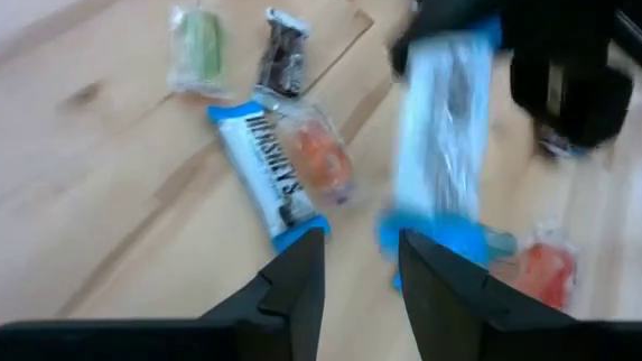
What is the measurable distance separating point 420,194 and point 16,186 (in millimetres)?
177

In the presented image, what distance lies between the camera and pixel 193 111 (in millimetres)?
209

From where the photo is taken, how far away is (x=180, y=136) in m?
0.201

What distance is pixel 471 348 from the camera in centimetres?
6.3

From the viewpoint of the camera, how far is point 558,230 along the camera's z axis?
286mm

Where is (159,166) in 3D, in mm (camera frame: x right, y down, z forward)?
(-84, -7, 191)

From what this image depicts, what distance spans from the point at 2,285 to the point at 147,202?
0.063 m

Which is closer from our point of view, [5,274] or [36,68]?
[5,274]

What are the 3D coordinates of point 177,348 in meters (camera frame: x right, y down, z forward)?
(-0.014, 0.016, 0.036)

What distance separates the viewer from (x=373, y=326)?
20.2 cm

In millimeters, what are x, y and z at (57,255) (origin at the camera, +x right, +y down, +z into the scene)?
(-116, 33, 162)

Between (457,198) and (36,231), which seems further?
(36,231)

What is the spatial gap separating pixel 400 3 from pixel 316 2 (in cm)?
8.5

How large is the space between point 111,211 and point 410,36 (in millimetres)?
156

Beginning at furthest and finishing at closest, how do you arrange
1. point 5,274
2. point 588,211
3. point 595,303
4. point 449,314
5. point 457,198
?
point 588,211, point 595,303, point 5,274, point 457,198, point 449,314

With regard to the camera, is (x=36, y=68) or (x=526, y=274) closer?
(x=36, y=68)

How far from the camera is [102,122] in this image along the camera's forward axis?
18.9 centimetres

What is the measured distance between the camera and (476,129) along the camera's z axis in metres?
0.135

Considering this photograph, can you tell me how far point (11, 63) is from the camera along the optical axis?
0.601ft

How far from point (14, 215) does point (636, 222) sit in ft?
1.520

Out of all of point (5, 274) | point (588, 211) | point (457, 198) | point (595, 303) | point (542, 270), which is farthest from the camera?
point (588, 211)

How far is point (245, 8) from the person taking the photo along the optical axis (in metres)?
0.250

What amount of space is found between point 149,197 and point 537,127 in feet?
1.053
